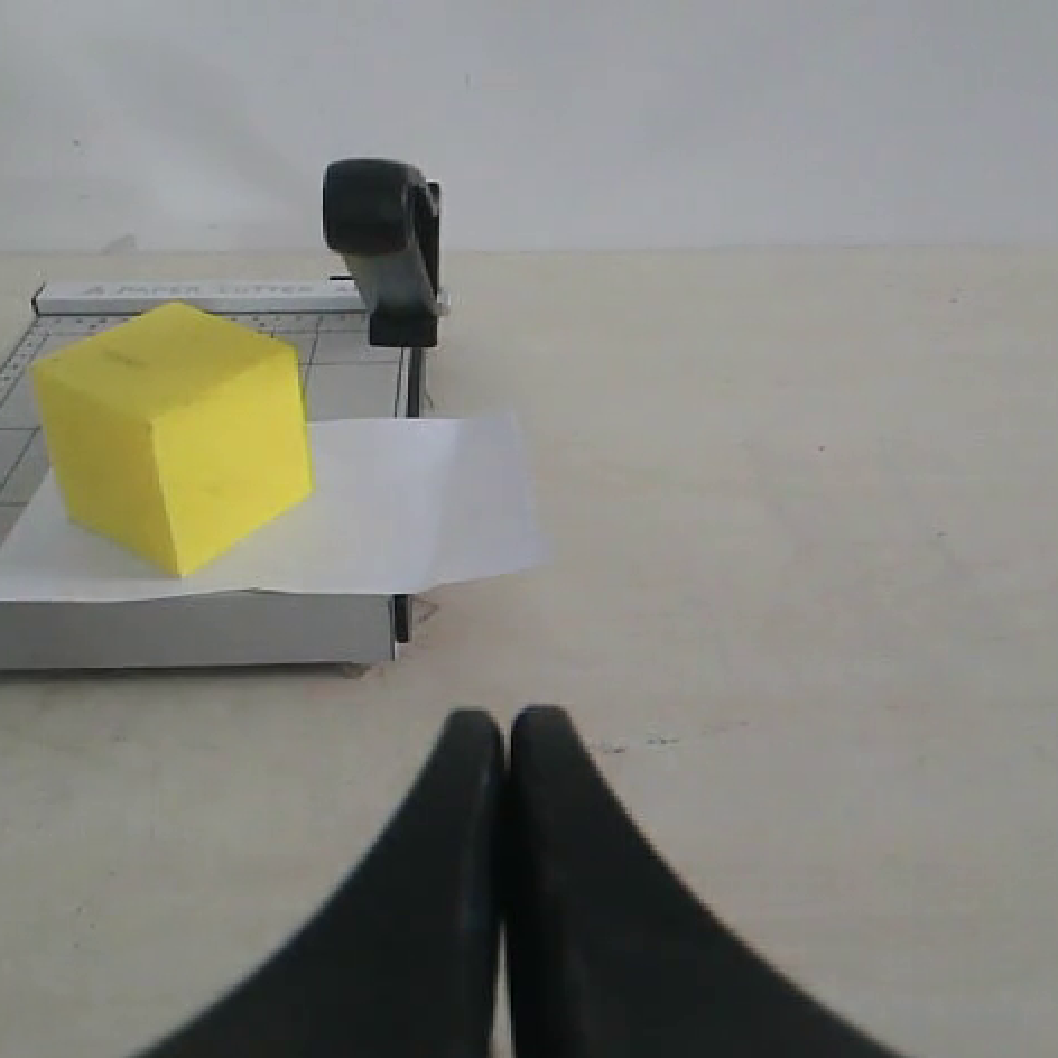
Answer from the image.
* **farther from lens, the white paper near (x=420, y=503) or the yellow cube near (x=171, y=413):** the white paper
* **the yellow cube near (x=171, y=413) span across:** 3.6 in
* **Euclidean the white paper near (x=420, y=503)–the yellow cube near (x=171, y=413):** 3.9 in
